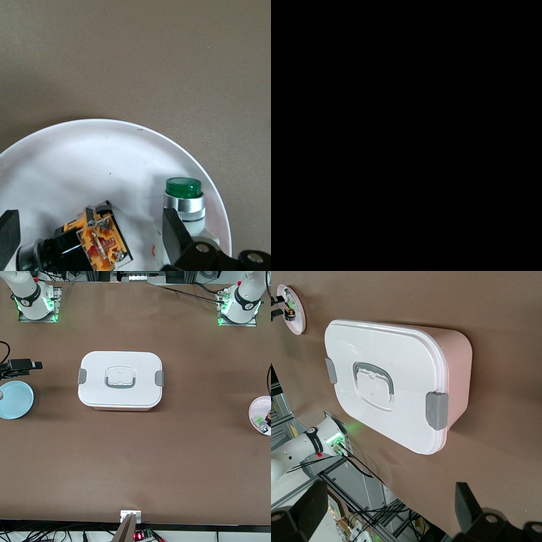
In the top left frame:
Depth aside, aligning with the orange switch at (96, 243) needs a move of 0.1 inches to the right and 0.3 inches down.
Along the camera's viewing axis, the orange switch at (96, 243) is 5.7 inches out.
